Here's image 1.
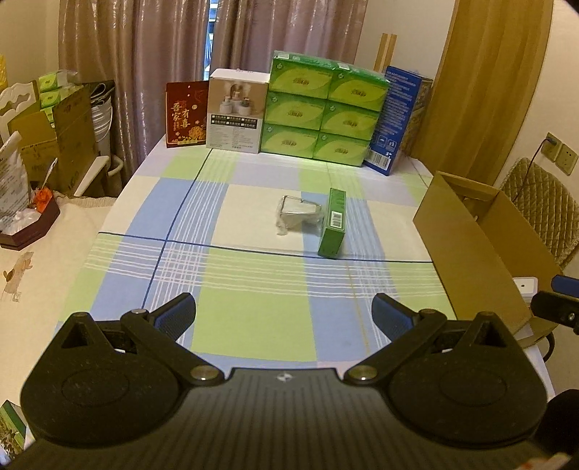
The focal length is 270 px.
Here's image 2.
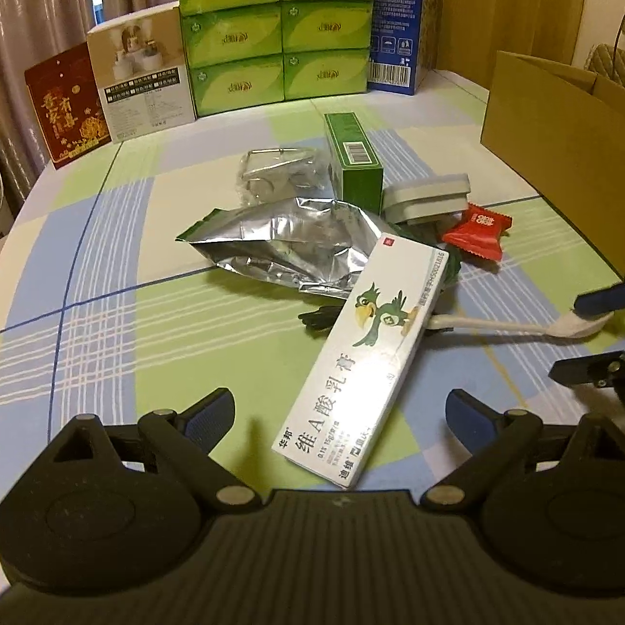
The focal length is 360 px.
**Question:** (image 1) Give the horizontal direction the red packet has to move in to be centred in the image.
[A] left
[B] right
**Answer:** B

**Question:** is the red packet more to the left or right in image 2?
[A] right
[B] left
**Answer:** A

